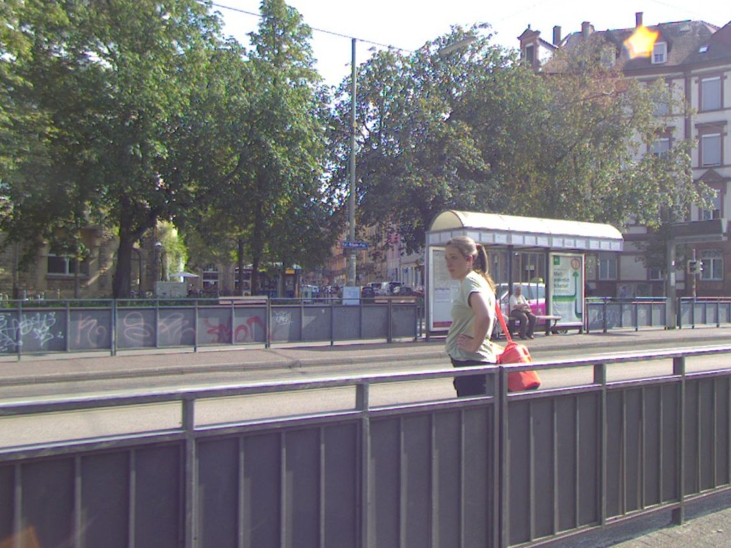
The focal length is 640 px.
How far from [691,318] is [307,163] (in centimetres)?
1352

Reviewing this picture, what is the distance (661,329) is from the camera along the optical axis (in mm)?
17644

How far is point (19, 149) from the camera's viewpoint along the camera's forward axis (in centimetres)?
1820

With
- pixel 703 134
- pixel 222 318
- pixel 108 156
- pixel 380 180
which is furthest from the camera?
pixel 703 134

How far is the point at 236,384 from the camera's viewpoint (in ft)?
29.8

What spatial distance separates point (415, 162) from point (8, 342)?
62.2 ft

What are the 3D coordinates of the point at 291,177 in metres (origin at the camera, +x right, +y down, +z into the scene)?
(-2.53, -3.20, 22.08)

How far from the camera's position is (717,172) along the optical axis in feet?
136

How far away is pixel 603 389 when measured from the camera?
8.67 m

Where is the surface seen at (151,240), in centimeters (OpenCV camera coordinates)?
(-1329, -199, 4014)

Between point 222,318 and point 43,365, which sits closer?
point 43,365

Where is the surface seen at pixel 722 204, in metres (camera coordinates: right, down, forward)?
(23.43, -4.39, 41.39)

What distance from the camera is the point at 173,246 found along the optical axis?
144ft

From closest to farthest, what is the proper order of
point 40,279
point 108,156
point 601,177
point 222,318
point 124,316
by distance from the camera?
1. point 124,316
2. point 222,318
3. point 108,156
4. point 601,177
5. point 40,279

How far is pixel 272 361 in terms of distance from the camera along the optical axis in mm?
10761

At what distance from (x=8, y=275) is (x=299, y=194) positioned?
63.9 ft

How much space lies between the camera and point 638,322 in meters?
18.8

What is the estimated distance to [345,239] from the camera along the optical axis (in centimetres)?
2306

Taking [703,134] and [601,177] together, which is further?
[703,134]

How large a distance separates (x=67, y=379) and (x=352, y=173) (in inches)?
793

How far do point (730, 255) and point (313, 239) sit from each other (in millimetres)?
29338

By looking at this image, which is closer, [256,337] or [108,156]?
[256,337]

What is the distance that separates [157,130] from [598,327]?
1528 centimetres
